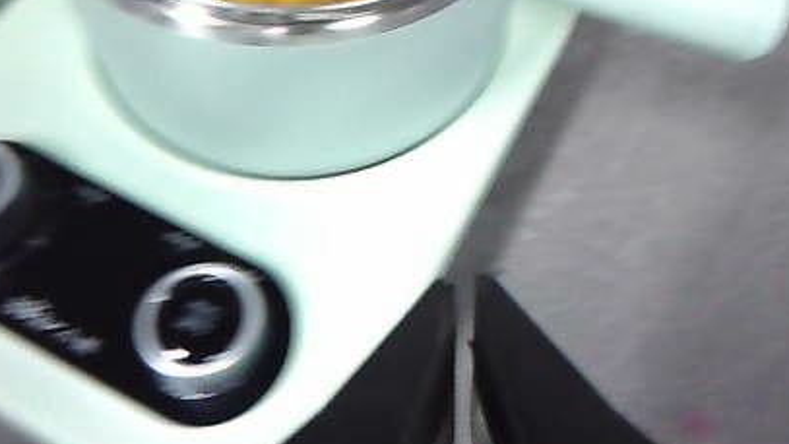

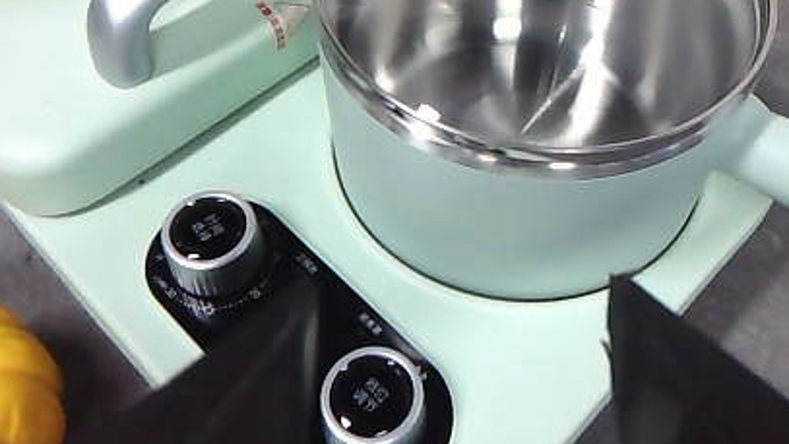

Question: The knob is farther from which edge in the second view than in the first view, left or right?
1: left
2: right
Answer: 1

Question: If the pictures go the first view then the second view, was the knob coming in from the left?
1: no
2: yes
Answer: 2

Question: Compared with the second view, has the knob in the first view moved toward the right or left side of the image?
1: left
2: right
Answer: 1

